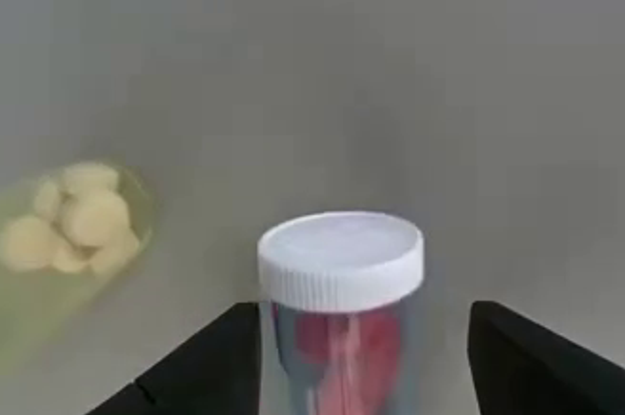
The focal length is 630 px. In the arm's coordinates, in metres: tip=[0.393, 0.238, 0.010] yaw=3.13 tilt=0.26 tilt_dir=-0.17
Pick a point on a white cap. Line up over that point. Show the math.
White cap: pixel (343, 259)
Spot straight below the gripper: (377, 336)
Gap right in the image ≈ -0.004 m
Gap up in the image ≈ 0.017 m
Image right, in the arm's axes = (cos(yaw), sin(yaw)) = (cos(3.13), sin(3.13)) = (-1.000, 0.012)
Image up, in the arm's axes = (-sin(yaw), cos(yaw)) = (-0.012, -1.000)
Move = gap right * image right + gap up * image up = -0.004 * (-1.000, 0.012) + 0.017 * (-0.012, -1.000) = (0.004, -0.017) m
Goal = tip + move = (0.393, 0.238) + (0.004, -0.017) = (0.397, 0.221) m
Distance to move = sqrt(0.004^2 + (-0.017)^2) = 0.017 m
Lined up before moving (within 0.02 m)? 0.017 < 0.02, so yes
